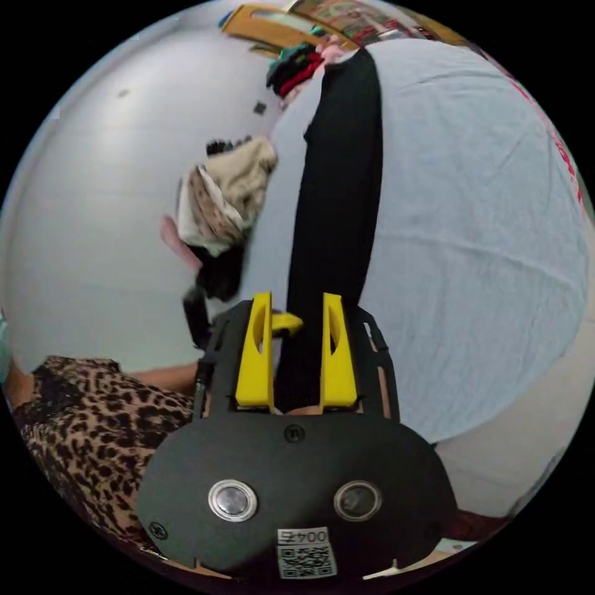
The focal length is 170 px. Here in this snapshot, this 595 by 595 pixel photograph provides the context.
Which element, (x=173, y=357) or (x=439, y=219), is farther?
(x=173, y=357)

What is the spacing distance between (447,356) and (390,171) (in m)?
0.256

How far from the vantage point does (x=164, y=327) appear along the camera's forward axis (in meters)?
0.980

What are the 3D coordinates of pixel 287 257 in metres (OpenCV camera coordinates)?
(-0.017, -0.118, 0.425)

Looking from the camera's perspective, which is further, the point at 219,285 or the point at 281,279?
the point at 219,285

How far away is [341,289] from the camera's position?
26.1 cm

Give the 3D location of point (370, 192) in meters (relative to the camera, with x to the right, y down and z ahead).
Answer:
(0.113, -0.168, 0.216)

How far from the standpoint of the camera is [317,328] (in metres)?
0.304

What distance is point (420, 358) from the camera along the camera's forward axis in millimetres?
162

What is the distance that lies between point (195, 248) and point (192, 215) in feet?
0.472

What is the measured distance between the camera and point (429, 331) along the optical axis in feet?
0.513

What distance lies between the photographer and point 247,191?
0.580 meters

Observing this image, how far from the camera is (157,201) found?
2.520 feet

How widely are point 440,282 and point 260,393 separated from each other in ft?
0.656

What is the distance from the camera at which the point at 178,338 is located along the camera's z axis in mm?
1048

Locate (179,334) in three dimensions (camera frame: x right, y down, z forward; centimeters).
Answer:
(-80.3, 20.9, 104.5)

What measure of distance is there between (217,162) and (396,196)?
78.4 cm

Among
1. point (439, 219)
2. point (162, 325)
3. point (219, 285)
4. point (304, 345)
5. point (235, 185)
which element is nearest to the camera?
point (439, 219)

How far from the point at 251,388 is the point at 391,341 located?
0.192 m

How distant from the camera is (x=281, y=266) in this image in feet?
1.484

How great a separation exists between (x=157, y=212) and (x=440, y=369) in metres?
1.365

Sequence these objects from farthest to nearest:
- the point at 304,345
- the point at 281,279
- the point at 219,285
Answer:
the point at 219,285, the point at 281,279, the point at 304,345
